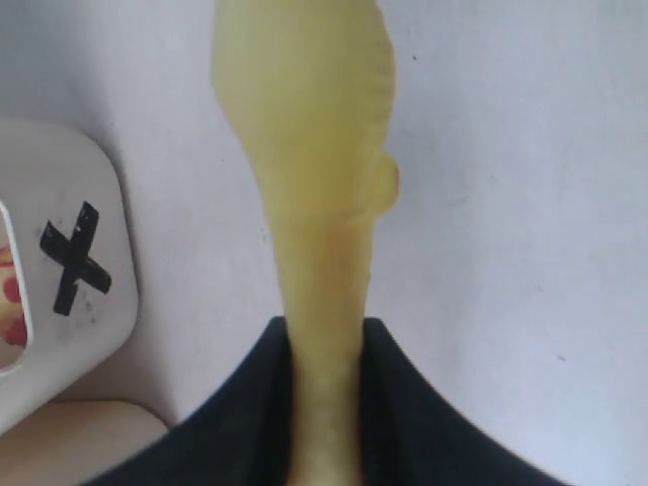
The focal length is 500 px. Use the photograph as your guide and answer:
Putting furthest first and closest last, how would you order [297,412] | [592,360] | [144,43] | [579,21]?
[144,43], [592,360], [579,21], [297,412]

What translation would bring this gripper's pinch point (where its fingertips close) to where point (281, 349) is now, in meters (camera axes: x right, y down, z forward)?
(-0.010, -0.006, -0.021)

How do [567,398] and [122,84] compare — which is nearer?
[567,398]

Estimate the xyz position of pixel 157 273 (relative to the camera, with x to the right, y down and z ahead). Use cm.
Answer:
(-10.6, 3.4, 32.1)

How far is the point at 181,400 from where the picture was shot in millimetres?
333

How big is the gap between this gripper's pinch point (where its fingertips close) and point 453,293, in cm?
16.7

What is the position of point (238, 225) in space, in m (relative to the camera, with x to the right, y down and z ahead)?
(-0.051, 0.003, 0.301)

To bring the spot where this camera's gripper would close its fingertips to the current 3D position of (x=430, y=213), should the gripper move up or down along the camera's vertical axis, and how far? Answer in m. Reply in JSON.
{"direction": "up", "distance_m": 0.036}

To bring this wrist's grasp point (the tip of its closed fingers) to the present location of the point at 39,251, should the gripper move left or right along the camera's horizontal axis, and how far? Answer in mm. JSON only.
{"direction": "left", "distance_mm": 140}

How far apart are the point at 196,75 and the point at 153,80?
0.03 meters

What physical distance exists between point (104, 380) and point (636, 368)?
1.062 ft

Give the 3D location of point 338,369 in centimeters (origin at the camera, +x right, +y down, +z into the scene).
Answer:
(0.3, 3.0, 10.0)

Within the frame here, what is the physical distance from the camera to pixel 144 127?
30.7 centimetres

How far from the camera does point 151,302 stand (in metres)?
0.33

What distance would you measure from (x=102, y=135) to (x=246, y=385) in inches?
10.82

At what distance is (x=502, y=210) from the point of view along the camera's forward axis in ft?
0.85

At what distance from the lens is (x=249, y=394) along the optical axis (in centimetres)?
8.3

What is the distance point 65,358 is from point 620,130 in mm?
297

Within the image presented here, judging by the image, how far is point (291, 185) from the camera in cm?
9.4

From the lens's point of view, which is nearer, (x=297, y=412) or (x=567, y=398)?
(x=297, y=412)

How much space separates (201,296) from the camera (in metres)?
0.32

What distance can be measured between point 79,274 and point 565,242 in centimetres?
25.5

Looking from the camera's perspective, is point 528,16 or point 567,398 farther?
point 567,398

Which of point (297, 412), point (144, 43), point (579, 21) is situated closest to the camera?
point (297, 412)

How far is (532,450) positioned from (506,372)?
4.5cm

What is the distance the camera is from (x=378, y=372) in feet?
0.30

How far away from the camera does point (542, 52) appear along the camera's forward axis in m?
0.24
